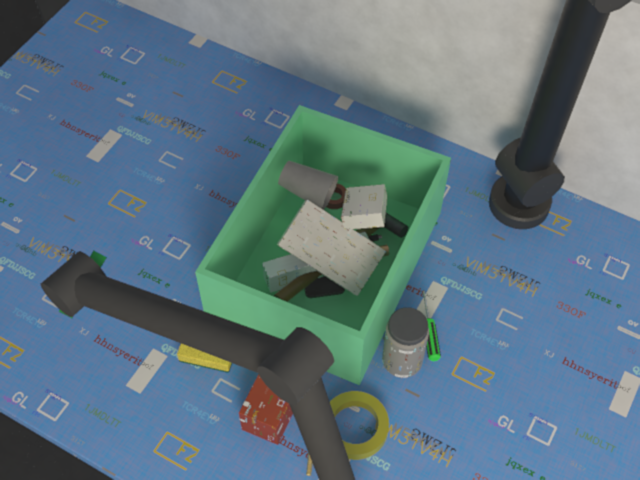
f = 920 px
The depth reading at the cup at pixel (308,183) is 1.60 meters.
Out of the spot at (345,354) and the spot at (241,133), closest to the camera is the spot at (345,354).
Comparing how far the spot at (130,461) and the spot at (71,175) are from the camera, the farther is the spot at (71,175).
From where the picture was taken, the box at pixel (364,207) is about 1.60 meters away.
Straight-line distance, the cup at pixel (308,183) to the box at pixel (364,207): 0.11 meters.
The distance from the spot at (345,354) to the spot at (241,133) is 0.59 meters.
